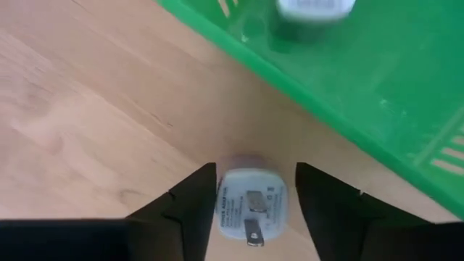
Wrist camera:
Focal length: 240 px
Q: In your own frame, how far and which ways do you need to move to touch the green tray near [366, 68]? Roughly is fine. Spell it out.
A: right six centimetres / up four centimetres / forward three centimetres
